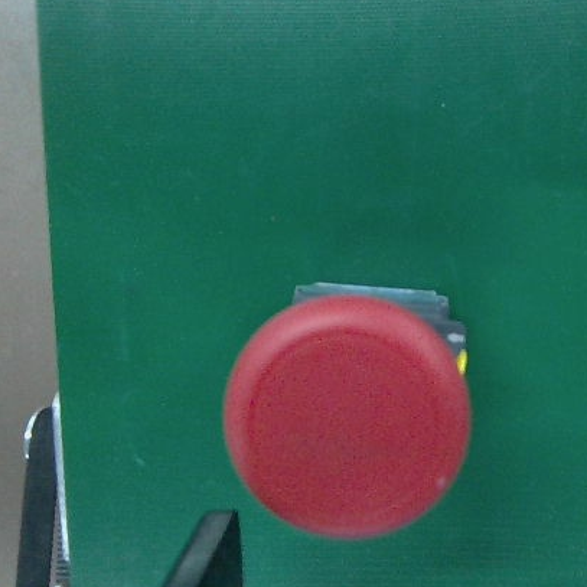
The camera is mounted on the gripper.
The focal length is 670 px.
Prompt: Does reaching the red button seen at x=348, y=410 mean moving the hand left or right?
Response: left

